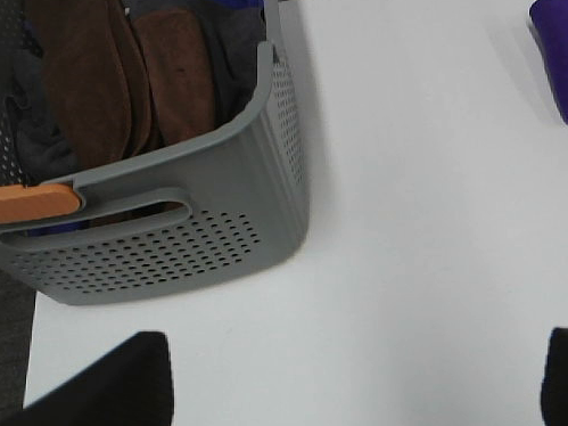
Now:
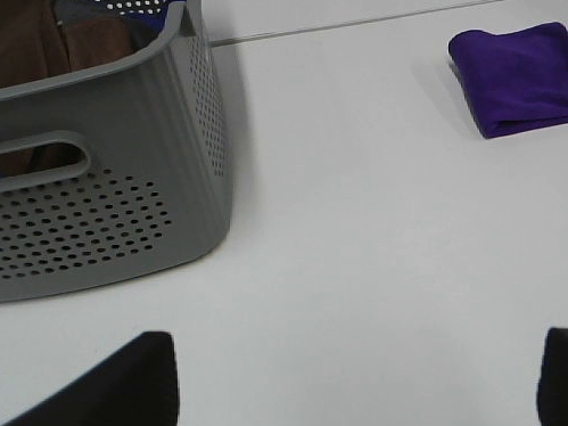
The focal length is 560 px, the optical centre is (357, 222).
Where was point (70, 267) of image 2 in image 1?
[168, 279]
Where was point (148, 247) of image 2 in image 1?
[238, 260]
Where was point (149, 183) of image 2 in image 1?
[241, 216]
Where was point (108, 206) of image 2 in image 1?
[205, 236]
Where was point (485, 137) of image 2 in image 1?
[566, 122]
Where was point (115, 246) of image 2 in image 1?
[209, 262]
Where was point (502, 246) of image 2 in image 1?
out of view
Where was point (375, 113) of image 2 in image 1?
[448, 91]
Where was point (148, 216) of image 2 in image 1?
[239, 239]
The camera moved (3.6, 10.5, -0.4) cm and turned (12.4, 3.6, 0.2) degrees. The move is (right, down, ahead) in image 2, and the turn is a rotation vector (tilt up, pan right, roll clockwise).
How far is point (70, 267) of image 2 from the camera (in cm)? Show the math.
Match in image 1: (168, 279)
Lens distortion: small
With the camera's turn undone = (168, 279) rotated by (-12.4, -3.6, -0.2) degrees = (118, 410)
Parallax in y = 410 - 267 = 143 px
Pixels from centre = 410 - 222 = 188 px
Depth = (focal length * move down - pixels from centre * move ahead) / parallax = (560 * 10.5 - 188 * (-0.4)) / 143 = (5880 - (-75.2)) / 143 = 5955.2 / 143 = 41.6 cm
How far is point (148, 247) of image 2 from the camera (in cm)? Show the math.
Match in image 1: (238, 260)
Lens distortion: small
With the camera's turn undone = (238, 260) rotated by (-12.4, -3.6, -0.2) degrees = (195, 388)
Parallax in y = 388 - 247 = 141 px
Pixels from centre = 388 - 222 = 166 px
Depth = (focal length * move down - pixels from centre * move ahead) / parallax = (560 * 10.5 - 166 * (-0.4)) / 141 = (5880 - (-66.4)) / 141 = 5946.4 / 141 = 42.2 cm
